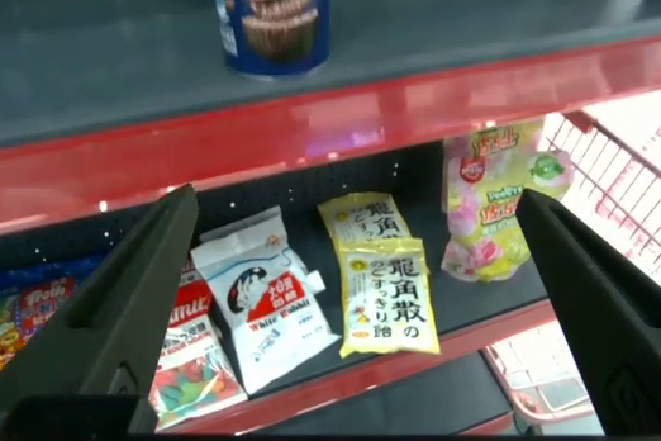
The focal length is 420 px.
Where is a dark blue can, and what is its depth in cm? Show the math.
Position in the image: (274, 15)
Endpoints: (220, 31), (328, 31)
Apparent size = 328 - 220 = 108 px
Physical size ~ 5.9 cm
Depth = focal length * physical size / apparent size = 420 * 5.9 / 108 = 22.9 cm
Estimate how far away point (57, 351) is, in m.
0.073
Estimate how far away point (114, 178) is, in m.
0.213
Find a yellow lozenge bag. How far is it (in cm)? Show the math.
Position in the image: (389, 325)
Endpoints: (342, 298), (430, 295)
Apparent size = sqrt((430 - 342)**2 + (298 - 295)**2) = 88 px
Physical size ~ 12.3 cm
Depth = focal length * physical size / apparent size = 420 * 12.3 / 88 = 58.7 cm
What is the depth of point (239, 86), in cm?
23.0
